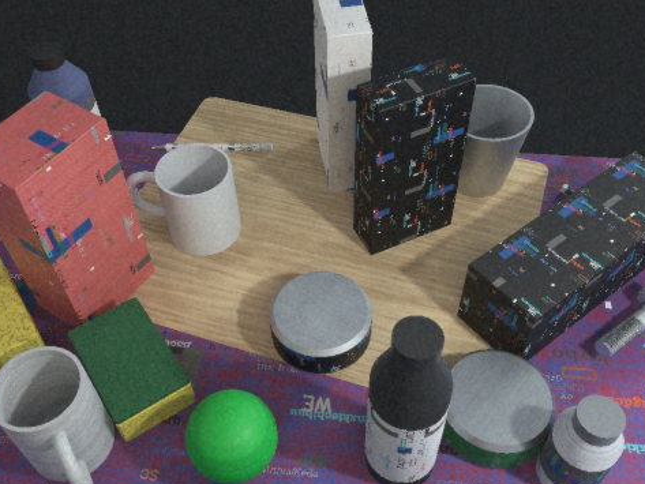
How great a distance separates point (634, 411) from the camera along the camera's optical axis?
55.7 centimetres

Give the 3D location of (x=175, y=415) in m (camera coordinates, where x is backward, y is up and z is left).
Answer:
(-0.560, -0.138, 0.118)

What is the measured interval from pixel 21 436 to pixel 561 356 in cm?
41.7

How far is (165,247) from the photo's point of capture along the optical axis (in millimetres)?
672

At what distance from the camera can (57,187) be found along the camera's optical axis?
1.644 feet

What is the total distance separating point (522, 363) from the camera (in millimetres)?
546

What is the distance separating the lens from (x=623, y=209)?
595 millimetres

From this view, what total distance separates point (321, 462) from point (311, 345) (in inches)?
3.49

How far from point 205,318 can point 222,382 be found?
0.067 m

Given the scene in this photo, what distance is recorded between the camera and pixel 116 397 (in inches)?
20.86

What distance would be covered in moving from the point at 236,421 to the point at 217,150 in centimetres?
26.3

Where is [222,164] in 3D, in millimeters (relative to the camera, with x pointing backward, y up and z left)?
(-651, 72, 92)

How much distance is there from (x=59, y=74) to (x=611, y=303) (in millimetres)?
544

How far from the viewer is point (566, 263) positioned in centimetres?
55.9

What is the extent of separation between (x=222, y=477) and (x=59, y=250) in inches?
8.20

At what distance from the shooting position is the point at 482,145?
641 millimetres

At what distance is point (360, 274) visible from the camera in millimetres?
647

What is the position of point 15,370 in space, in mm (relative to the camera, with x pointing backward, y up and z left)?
(-501, -92, 221)
